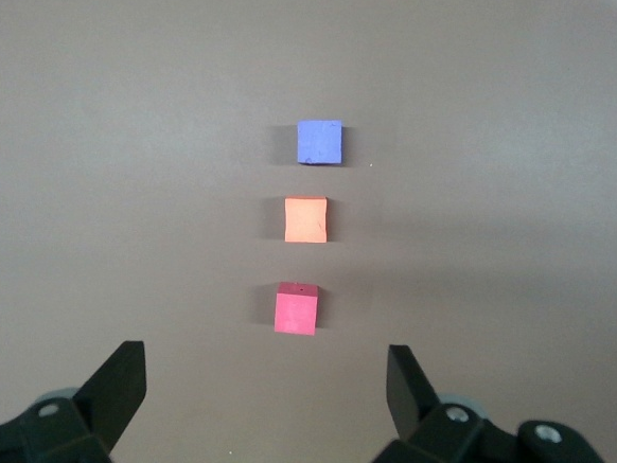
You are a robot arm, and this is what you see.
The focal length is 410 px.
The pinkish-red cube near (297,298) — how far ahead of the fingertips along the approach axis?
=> 42.9 centimetres
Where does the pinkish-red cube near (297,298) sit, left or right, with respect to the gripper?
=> right
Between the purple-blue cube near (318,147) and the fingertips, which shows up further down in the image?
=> the fingertips
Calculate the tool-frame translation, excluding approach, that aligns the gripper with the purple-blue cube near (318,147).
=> 4.6 centimetres right; 11.7 centimetres up
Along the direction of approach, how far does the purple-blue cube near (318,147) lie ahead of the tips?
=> 42.4 centimetres
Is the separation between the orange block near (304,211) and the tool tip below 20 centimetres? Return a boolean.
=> false
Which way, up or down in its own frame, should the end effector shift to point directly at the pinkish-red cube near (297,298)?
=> down
